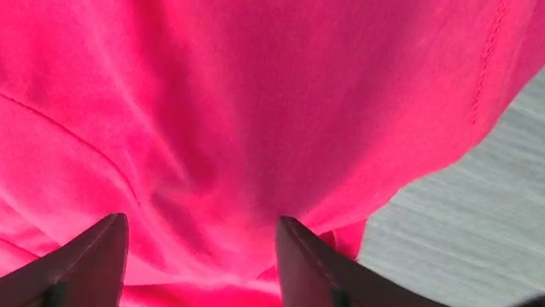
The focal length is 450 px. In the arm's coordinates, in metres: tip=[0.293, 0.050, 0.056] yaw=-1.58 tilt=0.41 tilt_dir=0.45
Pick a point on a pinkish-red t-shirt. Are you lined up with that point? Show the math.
Pinkish-red t-shirt: pixel (204, 67)
Spot straight below the gripper: (206, 203)
Gap right in the image: about -0.002 m
Gap up in the image: about 0.048 m
Image right, in the arm's axes = (cos(yaw), sin(yaw)) = (cos(-1.58), sin(-1.58)) = (-0.009, -1.000)
Image up, in the arm's axes = (-sin(yaw), cos(yaw)) = (1.000, -0.009)
Move = gap right * image right + gap up * image up = -0.002 * (-0.009, -1.000) + 0.048 * (1.000, -0.009) = (0.048, 0.002) m
New position = tip + move = (0.293, 0.050) + (0.048, 0.002) = (0.341, 0.052) m
Length of the move = sqrt(0.048^2 + 0.002^2) = 0.048 m
Lined up (within 0.02 m)? 0.048 >= 0.02, so no
